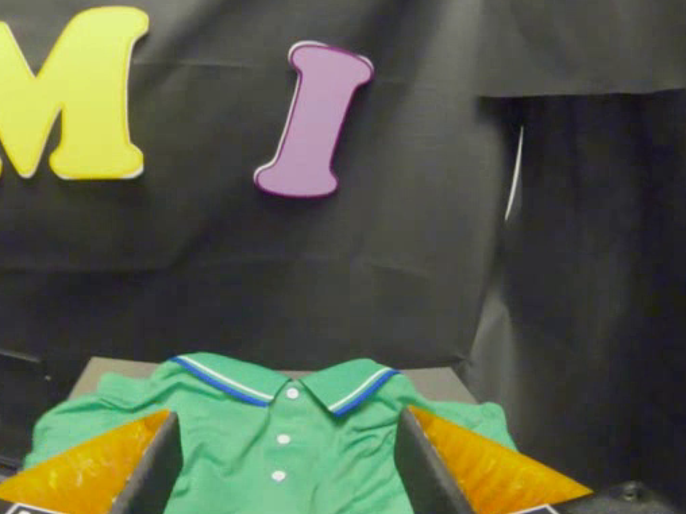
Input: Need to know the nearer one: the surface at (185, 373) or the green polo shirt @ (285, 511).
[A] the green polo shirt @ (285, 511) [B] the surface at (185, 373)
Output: [A]
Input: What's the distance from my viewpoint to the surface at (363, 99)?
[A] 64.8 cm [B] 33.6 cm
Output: [A]
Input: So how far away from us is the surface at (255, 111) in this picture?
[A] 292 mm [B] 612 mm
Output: [B]
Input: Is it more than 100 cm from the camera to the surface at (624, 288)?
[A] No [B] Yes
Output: [A]
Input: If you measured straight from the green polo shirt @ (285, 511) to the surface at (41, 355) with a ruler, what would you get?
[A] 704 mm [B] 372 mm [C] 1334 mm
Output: [A]
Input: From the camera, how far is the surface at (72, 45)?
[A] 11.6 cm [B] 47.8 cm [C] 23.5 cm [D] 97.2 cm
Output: [B]
